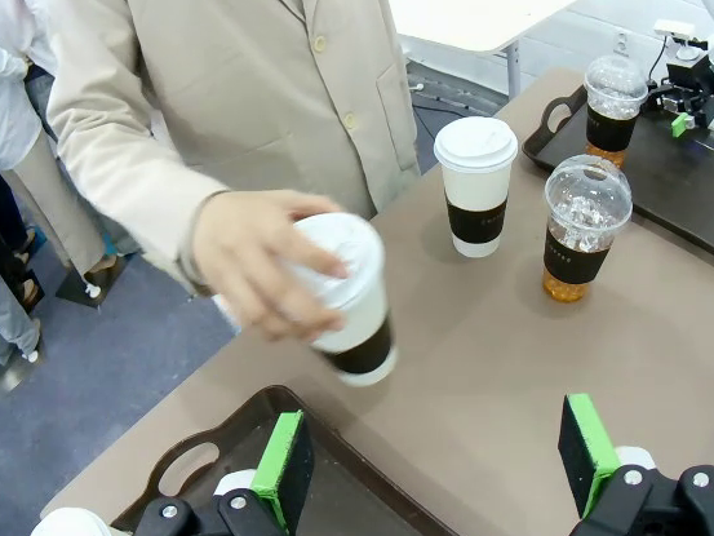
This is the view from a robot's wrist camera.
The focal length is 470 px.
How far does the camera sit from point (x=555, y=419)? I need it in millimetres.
approx. 434 millimetres
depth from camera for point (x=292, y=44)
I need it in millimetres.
approx. 506 millimetres
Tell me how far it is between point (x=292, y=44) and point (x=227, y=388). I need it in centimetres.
approx. 41.1 centimetres
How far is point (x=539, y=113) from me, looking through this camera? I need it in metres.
approx. 0.753 metres
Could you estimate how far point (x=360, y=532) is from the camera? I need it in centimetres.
approx. 40.1 centimetres
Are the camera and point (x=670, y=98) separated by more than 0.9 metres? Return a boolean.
false
